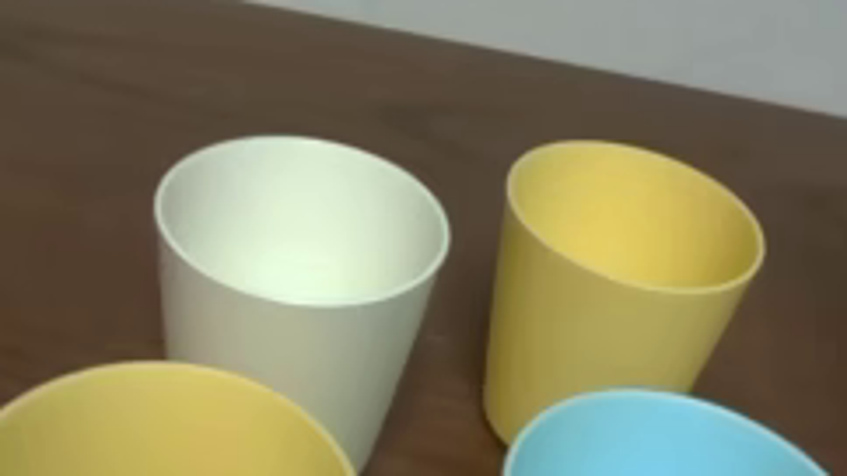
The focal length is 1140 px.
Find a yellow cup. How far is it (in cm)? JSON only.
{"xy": [628, 239], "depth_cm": 35.8}
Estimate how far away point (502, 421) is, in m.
0.353
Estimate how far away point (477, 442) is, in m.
0.358
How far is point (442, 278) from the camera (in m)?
0.428
